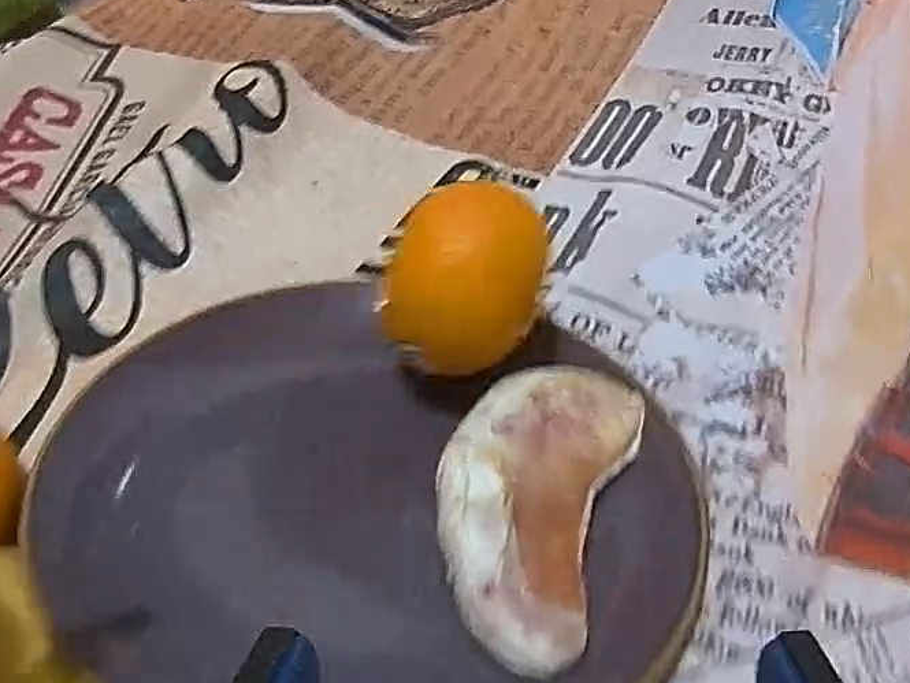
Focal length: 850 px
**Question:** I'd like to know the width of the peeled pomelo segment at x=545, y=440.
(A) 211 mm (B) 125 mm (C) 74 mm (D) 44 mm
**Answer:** (D)

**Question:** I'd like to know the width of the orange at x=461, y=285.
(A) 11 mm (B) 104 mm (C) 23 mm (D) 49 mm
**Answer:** (D)

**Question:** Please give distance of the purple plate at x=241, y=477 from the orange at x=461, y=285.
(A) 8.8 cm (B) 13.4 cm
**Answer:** (A)

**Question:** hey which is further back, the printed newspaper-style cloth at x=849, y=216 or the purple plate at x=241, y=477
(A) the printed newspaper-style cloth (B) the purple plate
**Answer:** (A)

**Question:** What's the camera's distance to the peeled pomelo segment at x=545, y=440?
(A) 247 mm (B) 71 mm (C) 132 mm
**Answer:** (A)

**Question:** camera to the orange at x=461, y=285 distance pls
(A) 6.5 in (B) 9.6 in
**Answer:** (B)

